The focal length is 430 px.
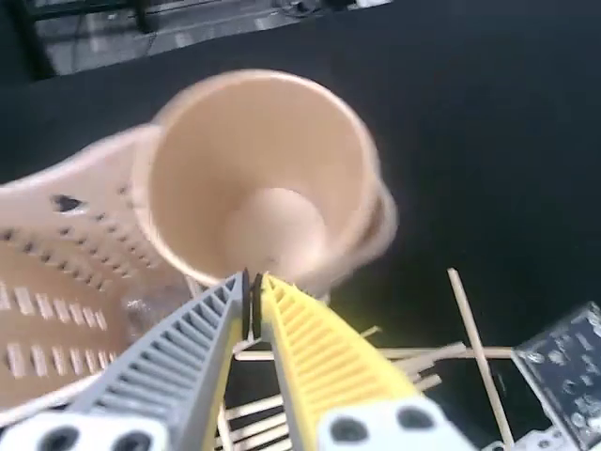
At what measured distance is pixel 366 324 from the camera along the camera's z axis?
0.290m

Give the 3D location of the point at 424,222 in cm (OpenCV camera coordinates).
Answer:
(9.9, 0.2, 31.3)

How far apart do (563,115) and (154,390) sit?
37.6 centimetres

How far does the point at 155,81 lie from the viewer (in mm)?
348

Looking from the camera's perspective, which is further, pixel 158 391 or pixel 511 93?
pixel 511 93

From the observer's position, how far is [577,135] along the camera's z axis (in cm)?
33.7

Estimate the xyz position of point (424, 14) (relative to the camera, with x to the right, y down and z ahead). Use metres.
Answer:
(0.117, -0.178, 0.372)

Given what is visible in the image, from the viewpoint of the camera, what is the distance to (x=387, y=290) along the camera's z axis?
0.976ft

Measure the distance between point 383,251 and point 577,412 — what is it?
160 mm

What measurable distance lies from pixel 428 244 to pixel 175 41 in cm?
113.8

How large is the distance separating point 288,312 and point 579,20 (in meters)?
0.414

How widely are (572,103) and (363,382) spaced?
0.359 m

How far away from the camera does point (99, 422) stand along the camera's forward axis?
71mm

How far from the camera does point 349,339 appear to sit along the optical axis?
10.1cm

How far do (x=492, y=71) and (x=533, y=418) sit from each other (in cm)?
26.3

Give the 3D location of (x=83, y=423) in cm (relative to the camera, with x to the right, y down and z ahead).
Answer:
(-3.4, 3.3, 7.0)

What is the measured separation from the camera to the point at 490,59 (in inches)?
14.12

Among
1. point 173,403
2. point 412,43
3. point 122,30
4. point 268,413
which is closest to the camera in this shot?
point 173,403

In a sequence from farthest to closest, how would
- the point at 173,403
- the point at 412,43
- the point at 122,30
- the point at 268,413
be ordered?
the point at 122,30 > the point at 412,43 > the point at 268,413 > the point at 173,403

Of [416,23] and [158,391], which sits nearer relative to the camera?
[158,391]

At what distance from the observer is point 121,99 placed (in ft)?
1.123

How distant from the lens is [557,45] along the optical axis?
1.194ft
